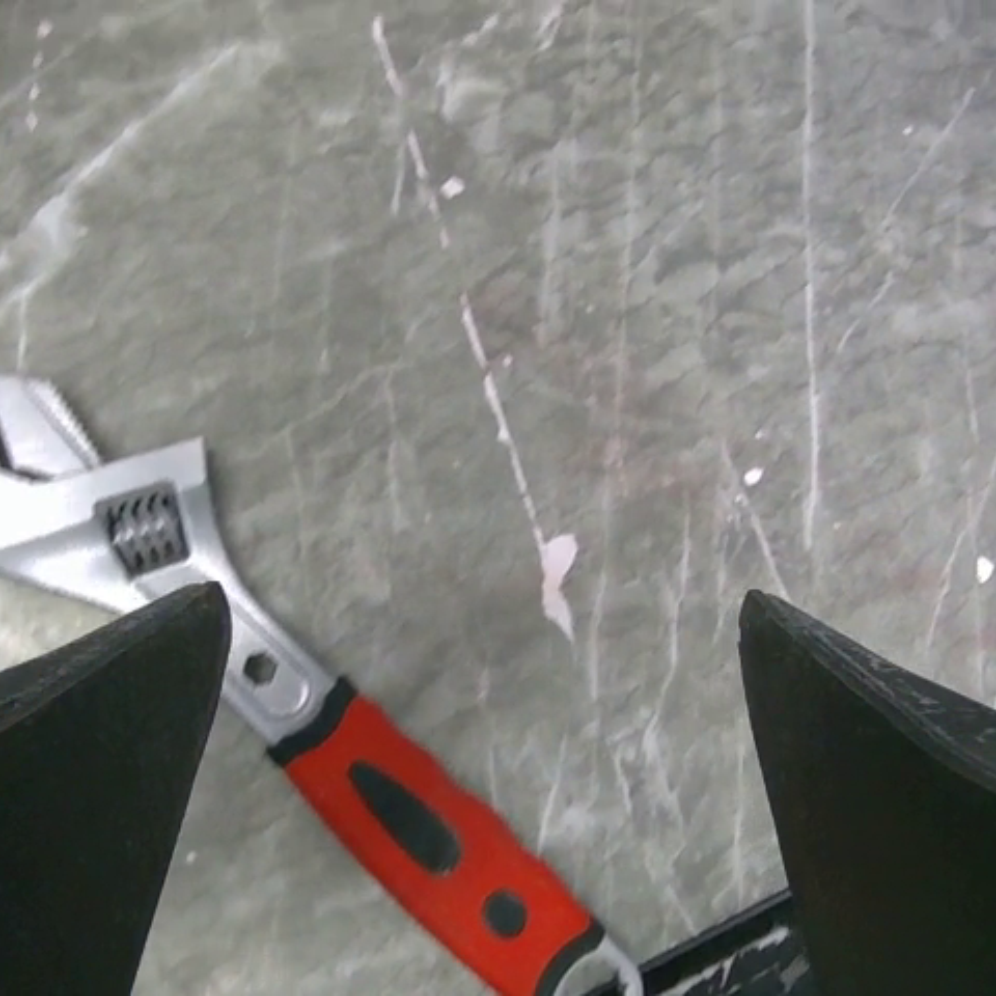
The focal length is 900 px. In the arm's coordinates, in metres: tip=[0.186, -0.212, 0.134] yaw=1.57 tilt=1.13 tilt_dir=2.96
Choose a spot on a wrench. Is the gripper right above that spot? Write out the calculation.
Wrench: pixel (117, 528)
Where the gripper would land: (346, 644)
Gap right in the picture ≈ -0.065 m
Gap up in the picture ≈ 0.028 m
Picture right, in the arm's axes = (cos(yaw), sin(yaw)) = (cos(1.57), sin(1.57)) = (0.001, 1.000)
Picture up, in the arm's axes = (-sin(yaw), cos(yaw)) = (-1.000, 0.001)
Move = gap right × picture right + gap up × picture up = -0.065 × (0.001, 1.000) + 0.028 × (-1.000, 0.001) = (-0.028, -0.065) m
New position = tip + move = (0.186, -0.212) + (-0.028, -0.065) = (0.158, -0.277) m
Length of the move = √((-0.028)² + (-0.065)²) = 0.071 m
Lined up (within 0.02 m)? 0.071 ≥ 0.02, so no
